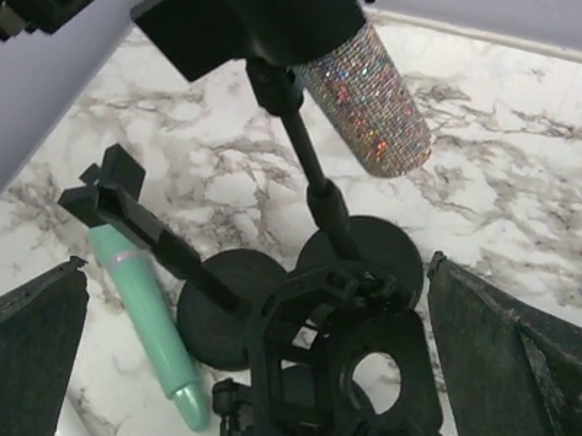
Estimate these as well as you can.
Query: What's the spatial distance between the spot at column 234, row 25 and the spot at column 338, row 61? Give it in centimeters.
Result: 4.3
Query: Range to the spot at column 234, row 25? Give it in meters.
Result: 0.219
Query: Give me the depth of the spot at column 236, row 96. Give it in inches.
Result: 24.7
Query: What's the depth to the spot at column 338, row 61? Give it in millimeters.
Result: 225
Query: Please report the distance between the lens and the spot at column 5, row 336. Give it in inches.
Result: 4.1
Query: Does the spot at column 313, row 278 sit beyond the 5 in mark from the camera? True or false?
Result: true
